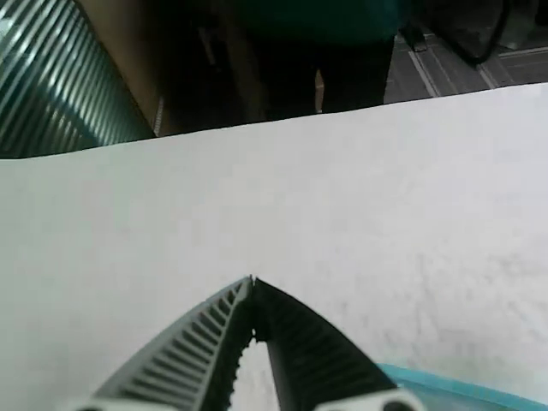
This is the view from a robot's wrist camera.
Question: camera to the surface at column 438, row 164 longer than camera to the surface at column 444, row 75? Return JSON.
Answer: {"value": false}

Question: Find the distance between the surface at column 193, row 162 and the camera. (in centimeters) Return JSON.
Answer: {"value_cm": 51.8}

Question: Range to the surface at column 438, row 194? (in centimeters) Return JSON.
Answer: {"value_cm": 43.7}

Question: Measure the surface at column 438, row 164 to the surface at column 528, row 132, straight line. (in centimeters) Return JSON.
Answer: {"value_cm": 12.5}

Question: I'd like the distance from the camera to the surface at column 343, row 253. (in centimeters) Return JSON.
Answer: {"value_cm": 40.8}

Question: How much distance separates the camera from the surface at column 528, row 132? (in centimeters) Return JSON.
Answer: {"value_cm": 47.7}

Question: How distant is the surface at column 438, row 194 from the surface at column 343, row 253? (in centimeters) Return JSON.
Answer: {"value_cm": 13.1}

